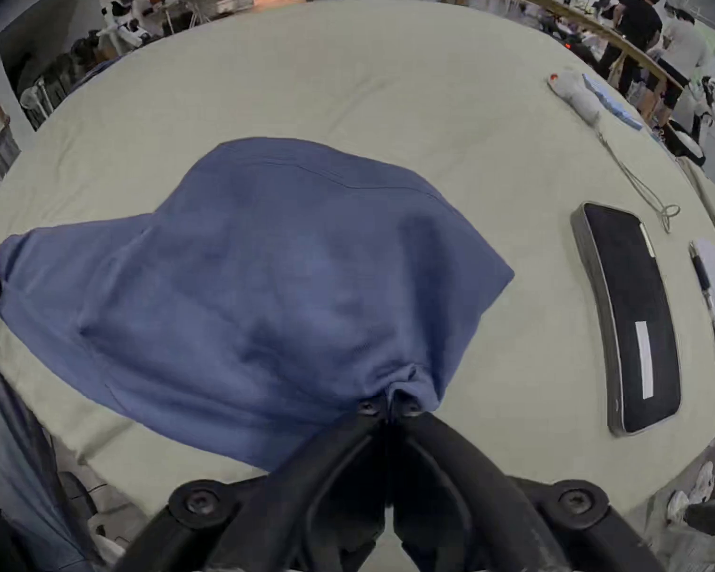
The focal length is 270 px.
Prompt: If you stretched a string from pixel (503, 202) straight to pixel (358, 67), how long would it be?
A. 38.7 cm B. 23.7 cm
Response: B

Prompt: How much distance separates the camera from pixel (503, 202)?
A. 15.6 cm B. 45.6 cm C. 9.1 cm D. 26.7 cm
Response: A

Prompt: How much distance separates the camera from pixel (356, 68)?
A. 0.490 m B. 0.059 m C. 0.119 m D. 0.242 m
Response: D

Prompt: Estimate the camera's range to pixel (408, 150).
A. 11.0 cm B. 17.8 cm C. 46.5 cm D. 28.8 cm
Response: B

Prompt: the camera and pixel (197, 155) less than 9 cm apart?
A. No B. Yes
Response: A

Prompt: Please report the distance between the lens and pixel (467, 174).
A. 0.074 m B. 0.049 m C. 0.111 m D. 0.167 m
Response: D

